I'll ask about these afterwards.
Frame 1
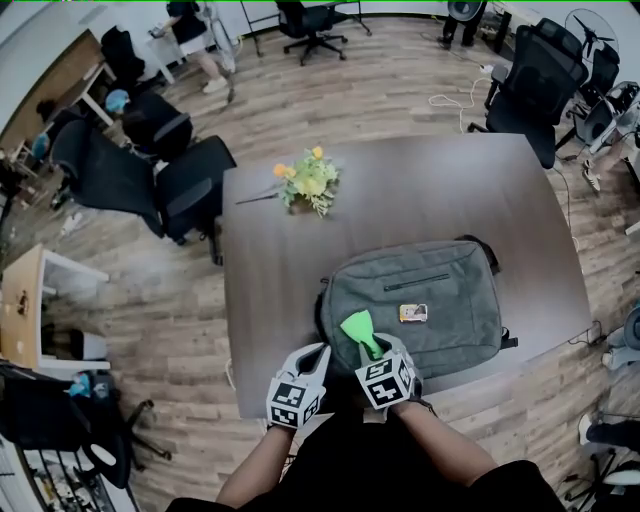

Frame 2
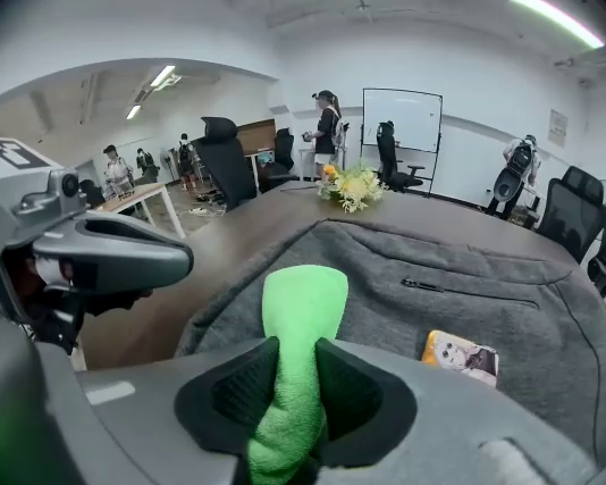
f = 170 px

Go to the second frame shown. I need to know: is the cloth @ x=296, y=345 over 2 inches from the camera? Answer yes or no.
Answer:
yes
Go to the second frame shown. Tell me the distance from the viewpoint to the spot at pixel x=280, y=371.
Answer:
3 inches
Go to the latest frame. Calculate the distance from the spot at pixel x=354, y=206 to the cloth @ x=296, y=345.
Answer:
15 inches
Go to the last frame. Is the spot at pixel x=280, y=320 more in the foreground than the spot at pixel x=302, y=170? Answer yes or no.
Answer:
yes
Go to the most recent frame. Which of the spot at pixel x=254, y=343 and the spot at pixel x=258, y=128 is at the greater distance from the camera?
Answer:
the spot at pixel x=258, y=128
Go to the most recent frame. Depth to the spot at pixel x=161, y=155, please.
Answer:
173 inches
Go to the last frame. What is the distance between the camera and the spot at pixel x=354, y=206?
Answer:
17 inches
